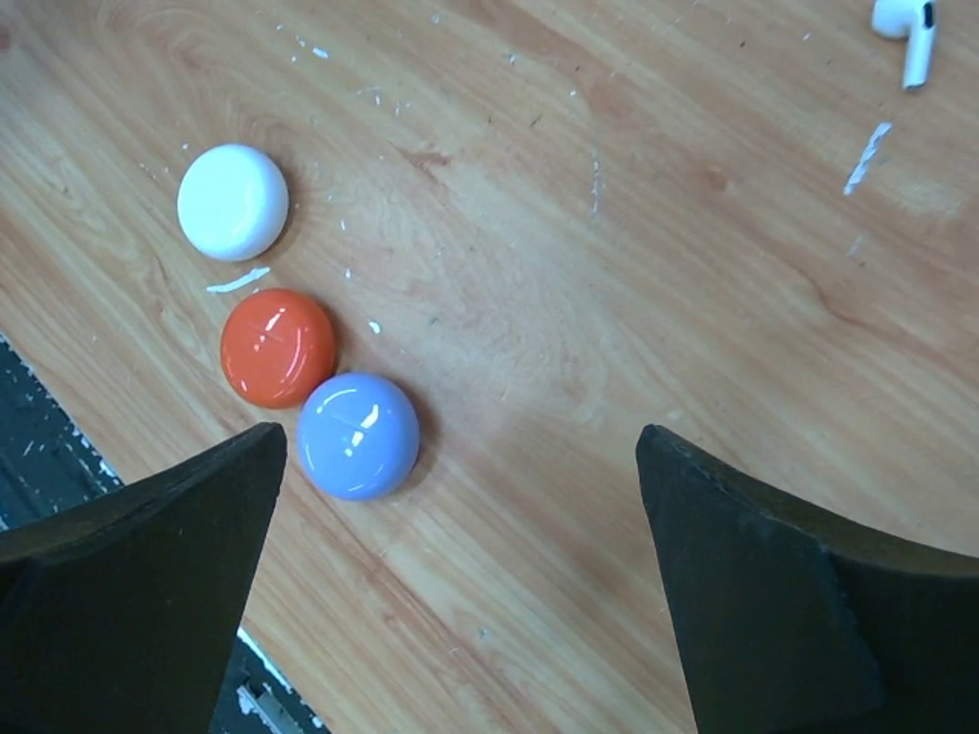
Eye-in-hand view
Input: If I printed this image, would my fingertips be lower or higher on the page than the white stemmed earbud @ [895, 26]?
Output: The fingertips are lower in the image.
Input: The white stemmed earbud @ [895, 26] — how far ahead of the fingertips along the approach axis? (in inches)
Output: Still 5.0 in.
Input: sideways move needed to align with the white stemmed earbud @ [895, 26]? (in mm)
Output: It's 140 mm to the right.
